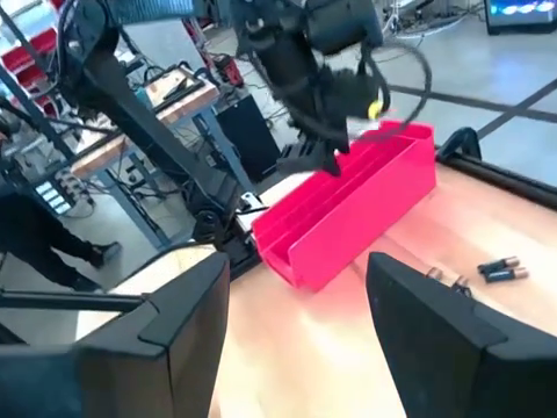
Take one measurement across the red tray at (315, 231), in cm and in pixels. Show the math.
Real size ≈ 30.9 cm
Edges: (272, 269), (431, 126)
Apparent size = √((431 − 272)² + (269 − 126)²) = 214 px
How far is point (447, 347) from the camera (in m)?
0.070
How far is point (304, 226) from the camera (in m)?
0.591
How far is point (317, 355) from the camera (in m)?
0.455
